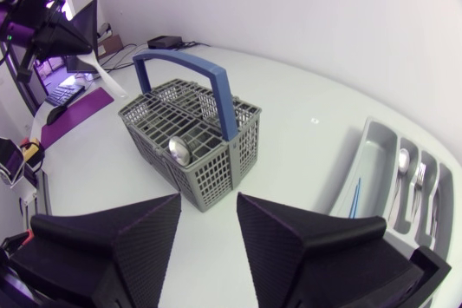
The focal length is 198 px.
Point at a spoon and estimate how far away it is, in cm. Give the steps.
Location: (178, 150)
Edge pixels: (168, 140), (190, 162)
Span in pixels = sqrt((190 - 168)**2 + (162 - 140)**2) = 31 px
True span ~ 3.6 cm
Depth = focal length * true span / span in pixels = 198 * 3.6 / 31 = 23.0 cm
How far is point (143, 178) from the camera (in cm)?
37.2
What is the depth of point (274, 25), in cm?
60.6
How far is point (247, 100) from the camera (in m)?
0.52
